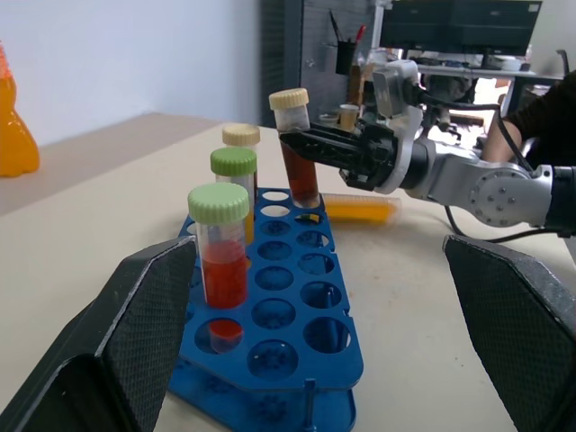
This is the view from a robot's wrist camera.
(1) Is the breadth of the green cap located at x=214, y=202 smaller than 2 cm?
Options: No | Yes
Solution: No
